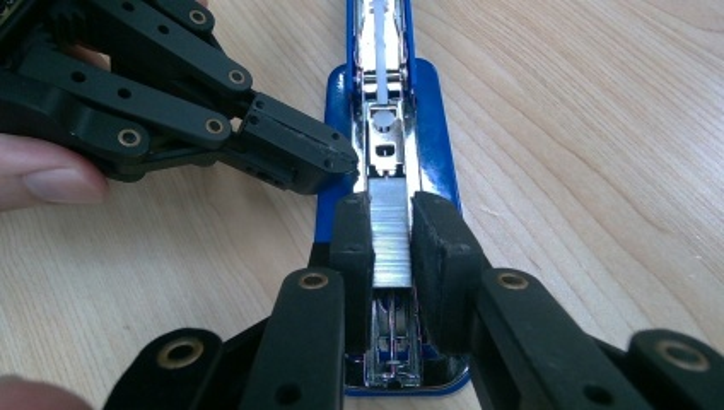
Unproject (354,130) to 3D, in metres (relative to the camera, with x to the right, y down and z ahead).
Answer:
(-0.002, -0.025, 0.127)

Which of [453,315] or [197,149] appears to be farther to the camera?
[197,149]

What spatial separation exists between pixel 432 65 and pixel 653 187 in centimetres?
10.1

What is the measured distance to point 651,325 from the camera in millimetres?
131

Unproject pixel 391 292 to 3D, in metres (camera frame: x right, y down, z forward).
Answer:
(0.008, 0.023, 0.096)

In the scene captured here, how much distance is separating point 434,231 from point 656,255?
0.114 metres

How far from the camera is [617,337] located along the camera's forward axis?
5.13 inches

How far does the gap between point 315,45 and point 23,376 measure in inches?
7.26

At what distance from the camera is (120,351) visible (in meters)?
0.143

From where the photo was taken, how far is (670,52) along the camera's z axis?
165 millimetres

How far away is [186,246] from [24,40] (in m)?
0.086

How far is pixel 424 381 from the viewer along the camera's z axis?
100 millimetres

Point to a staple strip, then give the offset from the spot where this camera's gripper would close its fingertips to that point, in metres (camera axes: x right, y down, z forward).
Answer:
(393, 238), offset (-0.001, 0.002, -0.017)

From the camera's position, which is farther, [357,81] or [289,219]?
[289,219]

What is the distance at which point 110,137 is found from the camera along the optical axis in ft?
0.302

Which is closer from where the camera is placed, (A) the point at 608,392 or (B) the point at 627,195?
(A) the point at 608,392

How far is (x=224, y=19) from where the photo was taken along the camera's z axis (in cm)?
19.2

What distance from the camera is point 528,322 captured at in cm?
5.7
